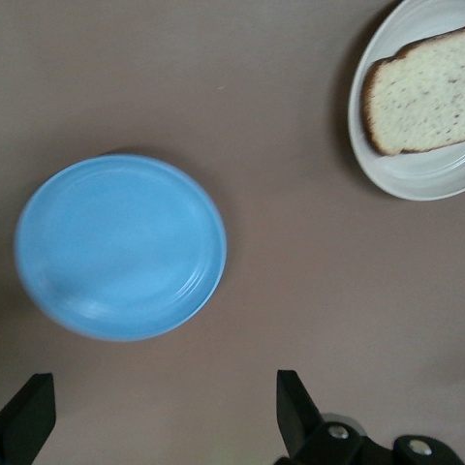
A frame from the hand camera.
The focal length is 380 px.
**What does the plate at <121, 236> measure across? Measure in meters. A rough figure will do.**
0.20

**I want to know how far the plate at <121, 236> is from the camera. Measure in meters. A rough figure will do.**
0.38

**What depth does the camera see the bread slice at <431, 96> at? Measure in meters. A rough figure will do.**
0.34

